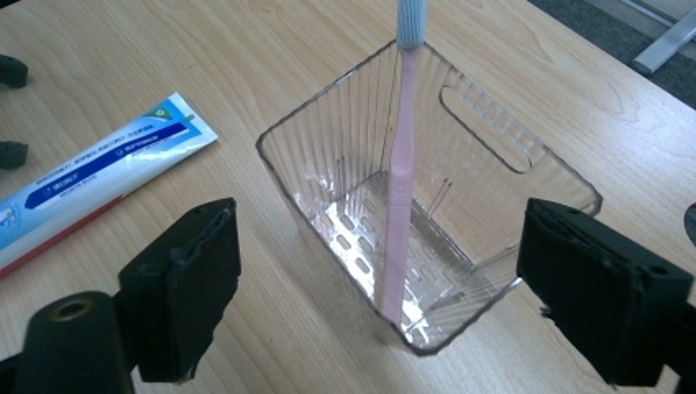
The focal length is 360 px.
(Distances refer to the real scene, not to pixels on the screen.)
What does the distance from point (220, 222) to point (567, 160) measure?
275mm

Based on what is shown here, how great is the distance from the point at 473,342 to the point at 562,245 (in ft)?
0.534

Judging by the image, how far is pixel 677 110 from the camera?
0.945 ft

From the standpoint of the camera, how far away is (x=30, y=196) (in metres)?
0.225

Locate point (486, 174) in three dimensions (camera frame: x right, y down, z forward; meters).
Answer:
(0.070, -0.011, 0.178)

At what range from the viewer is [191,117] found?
277 millimetres

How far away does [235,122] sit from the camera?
0.285m

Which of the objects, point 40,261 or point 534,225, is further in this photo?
point 40,261

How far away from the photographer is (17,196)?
0.737ft

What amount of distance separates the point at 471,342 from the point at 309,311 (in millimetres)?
102

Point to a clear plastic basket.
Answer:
(508, 143)

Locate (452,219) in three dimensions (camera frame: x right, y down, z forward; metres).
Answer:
(0.068, 0.015, 0.232)

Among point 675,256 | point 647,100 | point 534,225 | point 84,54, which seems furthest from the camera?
point 84,54

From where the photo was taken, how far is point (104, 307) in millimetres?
61

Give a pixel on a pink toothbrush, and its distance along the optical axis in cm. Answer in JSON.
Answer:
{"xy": [399, 171], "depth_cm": 17.7}

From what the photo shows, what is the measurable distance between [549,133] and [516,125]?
16.2 cm

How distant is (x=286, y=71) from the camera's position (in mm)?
307

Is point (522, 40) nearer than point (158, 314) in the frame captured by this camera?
No

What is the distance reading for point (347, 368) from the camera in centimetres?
21.2
